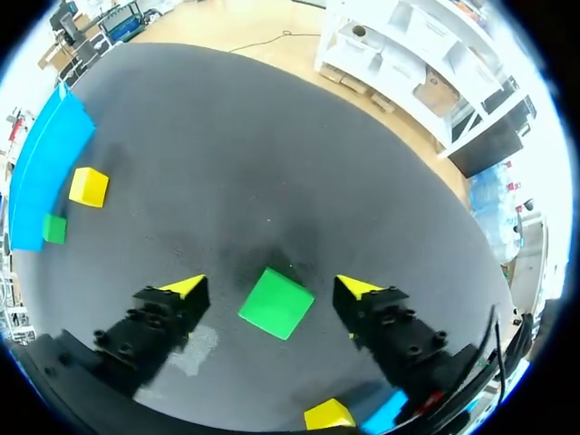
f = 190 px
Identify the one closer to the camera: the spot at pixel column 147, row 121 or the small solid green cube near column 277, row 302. The small solid green cube near column 277, row 302
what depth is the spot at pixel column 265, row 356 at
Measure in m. Approx. 0.104 m
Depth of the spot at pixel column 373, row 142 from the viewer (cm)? Approx. 13.7 cm
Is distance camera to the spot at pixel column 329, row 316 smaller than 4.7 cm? No
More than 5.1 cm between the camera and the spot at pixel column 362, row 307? Yes
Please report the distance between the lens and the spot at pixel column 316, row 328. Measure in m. Approx. 0.109 m
